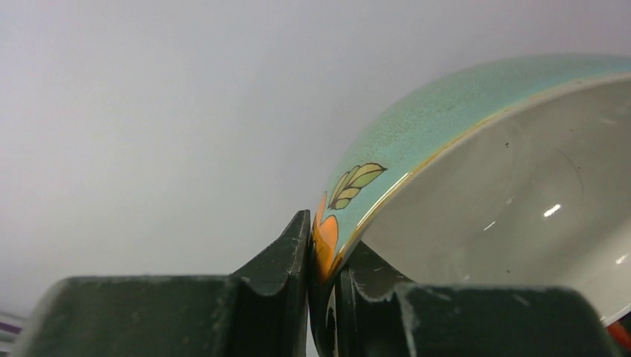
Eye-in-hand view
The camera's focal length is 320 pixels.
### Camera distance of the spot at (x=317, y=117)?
roughly 31.4 centimetres

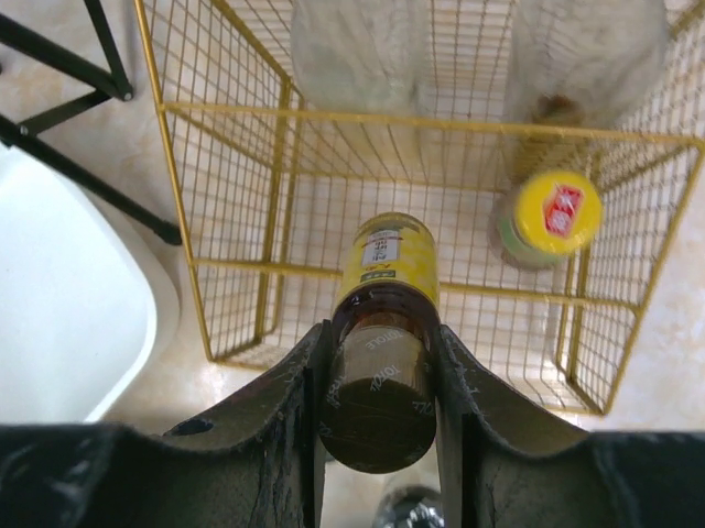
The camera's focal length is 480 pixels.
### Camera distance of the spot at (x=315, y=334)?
roughly 13.0 centimetres

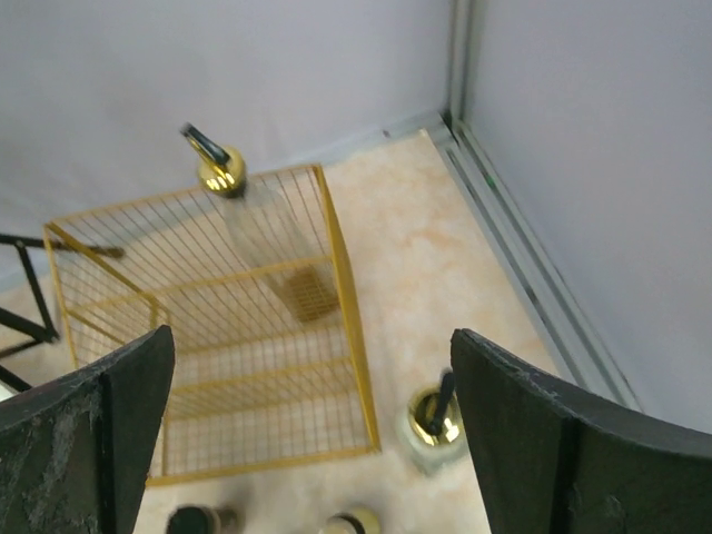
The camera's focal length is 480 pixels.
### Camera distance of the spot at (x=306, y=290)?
roughly 53.2 centimetres

